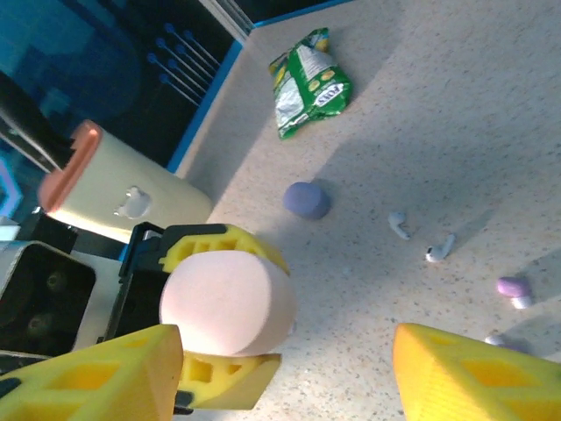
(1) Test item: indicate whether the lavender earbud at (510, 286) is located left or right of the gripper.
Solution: right
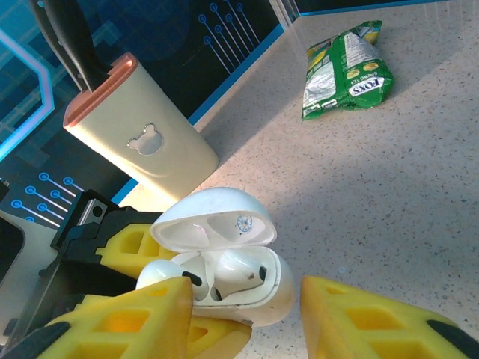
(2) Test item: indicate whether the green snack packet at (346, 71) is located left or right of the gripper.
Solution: right
